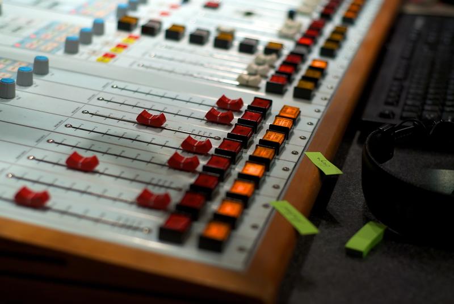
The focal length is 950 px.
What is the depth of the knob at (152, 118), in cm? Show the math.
Edges: (137, 115), (166, 121)
Actual size ≈ 2.6 cm
Apparent size = √((166 - 137)² + (121 - 115)²) = 30 px
Depth = focal length · actual size / apparent size = 950 · 2.6 / 30 = 82.3 cm
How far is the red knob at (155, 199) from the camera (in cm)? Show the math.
Edges: (137, 196), (170, 203)
Actual size ≈ 2.4 cm
Apparent size = √((170 - 137)² + (203 - 196)²) = 34 px
Depth = focal length · actual size / apparent size = 950 · 2.4 / 34 = 67.1 cm
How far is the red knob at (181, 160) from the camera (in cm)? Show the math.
Edges: (168, 159), (199, 165)
Actual size ≈ 2.5 cm
Apparent size = √((199 - 168)² + (165 - 159)²) = 32 px
Depth = focal length · actual size / apparent size = 950 · 2.5 / 32 = 74.2 cm
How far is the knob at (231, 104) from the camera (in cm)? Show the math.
Edges: (217, 100), (243, 106)
Actual size ≈ 2.4 cm
Apparent size = √((243 - 217)² + (106 - 100)²) = 27 px
Depth = focal length · actual size / apparent size = 950 · 2.4 / 27 = 84.4 cm
